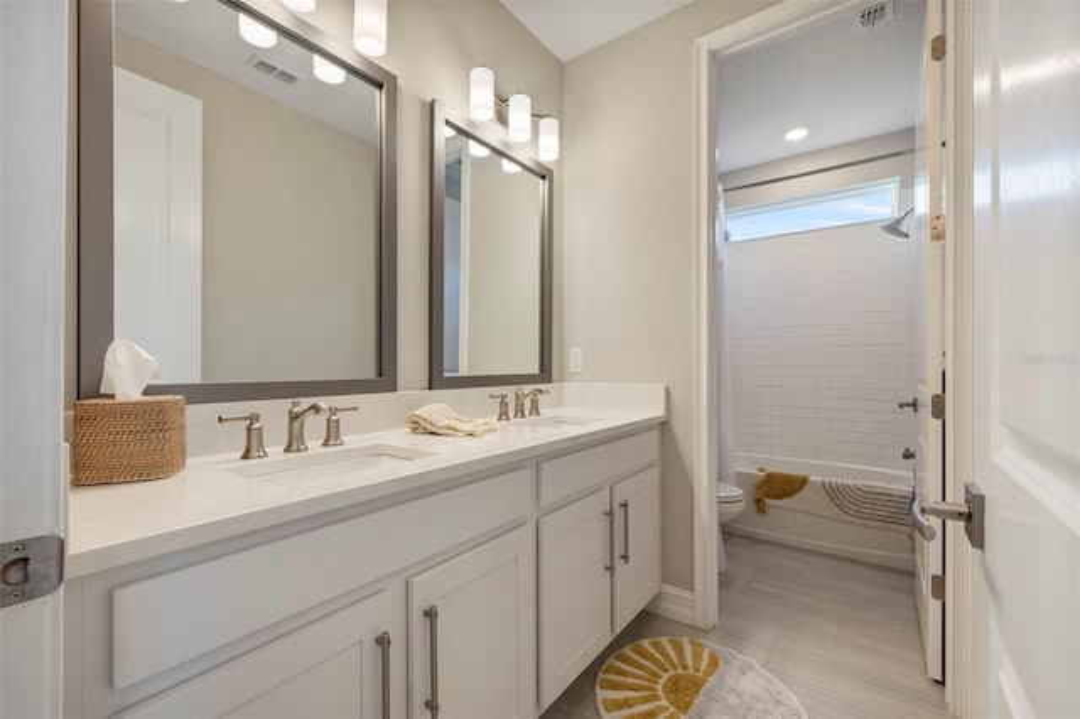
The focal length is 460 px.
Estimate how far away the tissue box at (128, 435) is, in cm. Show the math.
Opposite edges: (71, 441), (186, 441)
Physical size ~ 21.3 cm
Size in pixels = 186 - 71 = 115 px
Depth = focal length * physical size / size in pixels = 460 * 21.3 / 115 = 85.2 cm
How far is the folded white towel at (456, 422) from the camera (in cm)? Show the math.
Opposite edges: (407, 416), (497, 425)
Physical size ~ 27.9 cm
Size in pixels = sqrt((497 - 407)**2 + (425 - 416)**2) = 90 px
Depth = focal length * physical size / size in pixels = 460 * 27.9 / 90 = 142.6 cm
